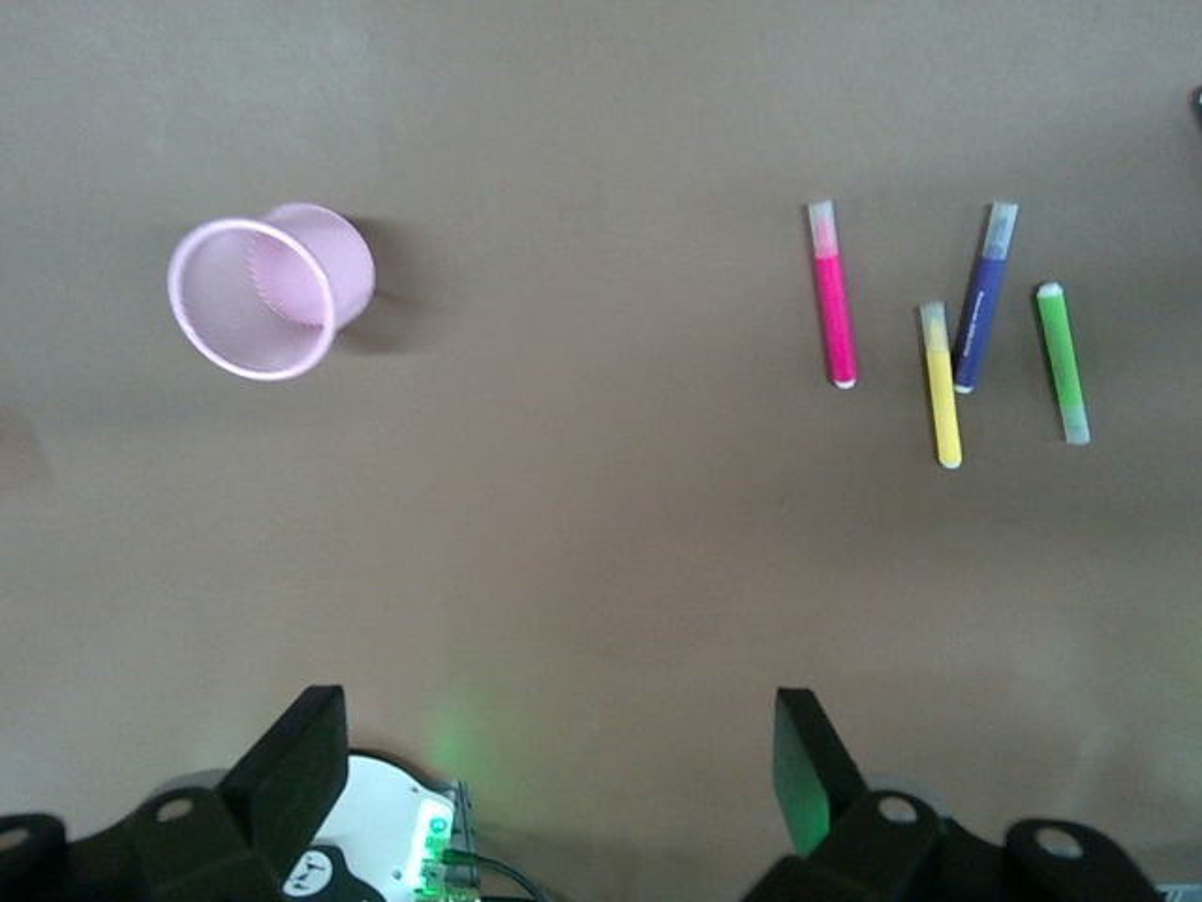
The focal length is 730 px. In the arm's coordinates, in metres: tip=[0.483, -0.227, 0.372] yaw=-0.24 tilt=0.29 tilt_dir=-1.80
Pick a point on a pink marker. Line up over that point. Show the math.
Pink marker: at (829, 264)
Going straight down, the gripper lands at: (587, 350)
Offset right in the image: about 0.165 m
Offset up in the image: about 0.058 m
Image right, in the arm's axes = (cos(yaw), sin(yaw)) = (cos(-0.24), sin(-0.24)) = (0.971, -0.238)
Image up, in the arm's axes = (-sin(yaw), cos(yaw)) = (0.238, 0.971)
Move = offset right * image right + offset up * image up = 0.165 * (0.971, -0.238) + 0.058 * (0.238, 0.971) = (0.174, 0.017) m
Target = tip + move = (0.483, -0.227) + (0.174, 0.017) = (0.657, -0.210) m
Distance to move = sqrt(0.174^2 + 0.017^2) = 0.175 m
Lined up already (within 0.02 m)? 0.175 >= 0.02, so no
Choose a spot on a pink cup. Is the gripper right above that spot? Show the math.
Pink cup: at (265, 290)
Going straight down, the gripper lands at: (587, 350)
Offset right in the image: about -0.215 m
Offset up in the image: about 0.050 m
Image right, in the arm's axes = (cos(yaw), sin(yaw)) = (cos(-0.24), sin(-0.24)) = (0.971, -0.238)
Image up, in the arm's axes = (-sin(yaw), cos(yaw)) = (0.238, 0.971)
Move = offset right * image right + offset up * image up = -0.215 * (0.971, -0.238) + 0.050 * (0.238, 0.971) = (-0.197, 0.100) m
Target = tip + move = (0.483, -0.227) + (-0.197, 0.100) = (0.286, -0.127) m
Distance to move = sqrt((-0.197)^2 + 0.100^2) = 0.221 m
Lined up (within 0.02 m)? 0.221 >= 0.02, so no
